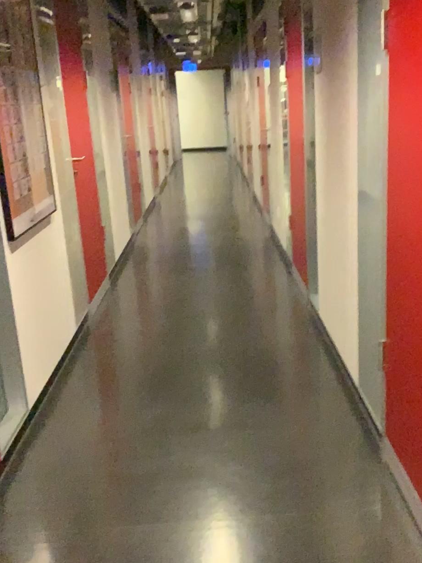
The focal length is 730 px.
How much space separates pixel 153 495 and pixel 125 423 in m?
0.70

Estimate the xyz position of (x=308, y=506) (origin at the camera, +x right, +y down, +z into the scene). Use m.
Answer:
(0.34, 0.79, 2.53)

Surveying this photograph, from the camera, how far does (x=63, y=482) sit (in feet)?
9.28

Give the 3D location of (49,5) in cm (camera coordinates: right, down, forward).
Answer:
(-95, -163, 449)

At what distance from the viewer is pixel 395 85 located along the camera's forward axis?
7.66 ft

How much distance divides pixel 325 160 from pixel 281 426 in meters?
1.61

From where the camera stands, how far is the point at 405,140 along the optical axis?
2233 millimetres

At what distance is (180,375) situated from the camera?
3.89 metres

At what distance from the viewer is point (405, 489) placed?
2.39 m

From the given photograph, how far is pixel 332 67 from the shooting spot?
3741 millimetres

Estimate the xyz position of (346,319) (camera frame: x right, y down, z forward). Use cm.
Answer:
(69, 20, 372)

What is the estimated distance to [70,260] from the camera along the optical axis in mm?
4555

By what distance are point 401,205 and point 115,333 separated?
9.00 ft

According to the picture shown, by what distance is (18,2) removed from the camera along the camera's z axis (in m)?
3.43

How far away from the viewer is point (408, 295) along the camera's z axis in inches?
91.4

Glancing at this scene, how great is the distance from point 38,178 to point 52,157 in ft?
1.20
